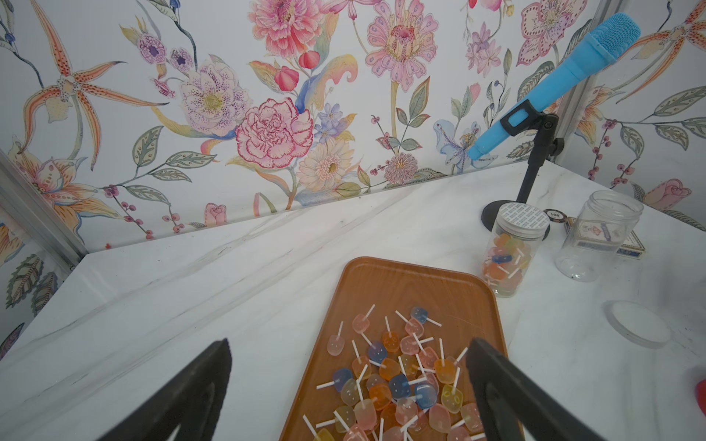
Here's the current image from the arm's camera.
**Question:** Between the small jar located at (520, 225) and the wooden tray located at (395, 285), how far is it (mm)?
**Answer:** 182 millimetres

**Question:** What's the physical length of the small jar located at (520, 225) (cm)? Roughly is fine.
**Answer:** 12 centimetres

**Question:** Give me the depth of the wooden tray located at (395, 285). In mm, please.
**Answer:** 381 millimetres

